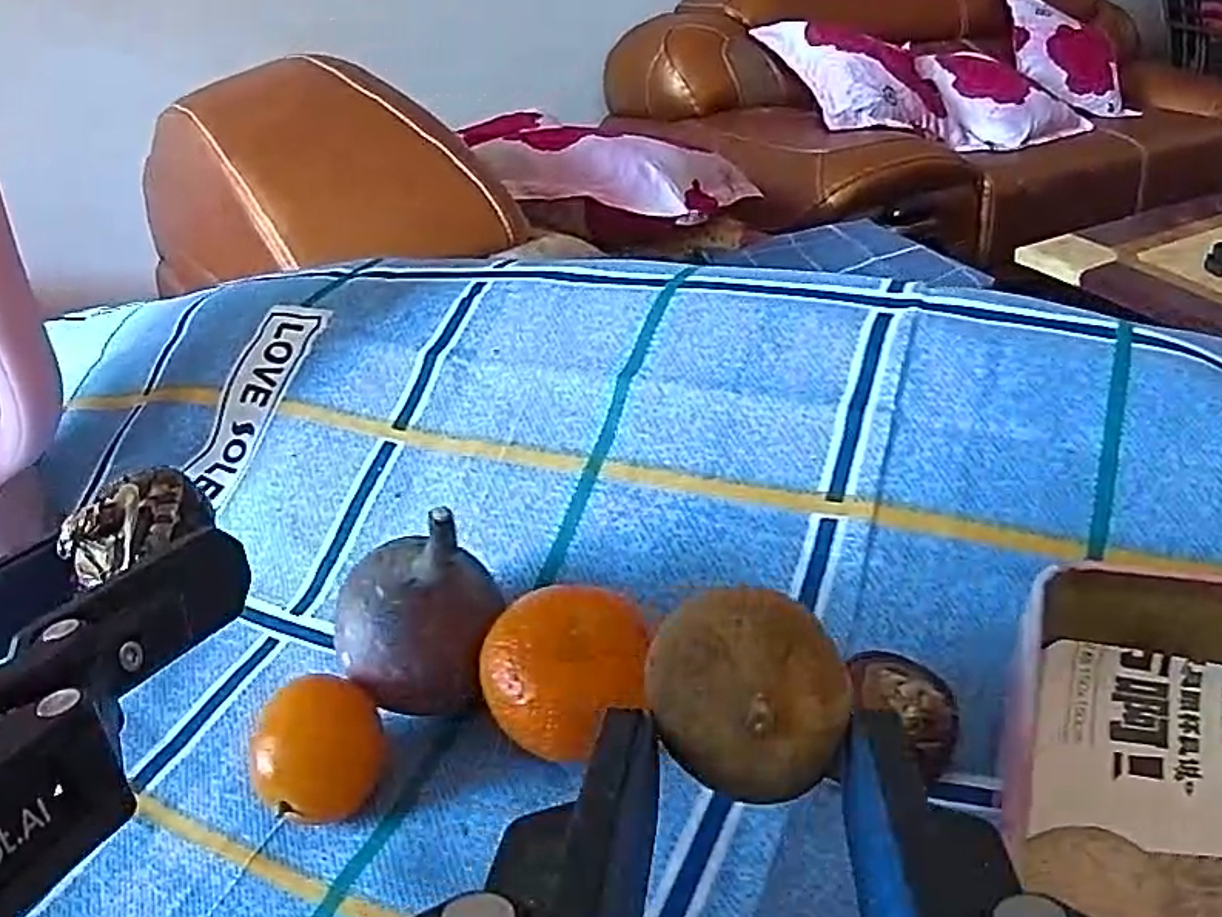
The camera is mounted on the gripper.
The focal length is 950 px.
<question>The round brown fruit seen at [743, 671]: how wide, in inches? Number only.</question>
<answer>1.0</answer>
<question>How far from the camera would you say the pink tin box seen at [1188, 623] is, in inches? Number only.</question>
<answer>8.7</answer>
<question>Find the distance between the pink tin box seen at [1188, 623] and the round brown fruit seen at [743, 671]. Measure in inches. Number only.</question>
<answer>6.1</answer>
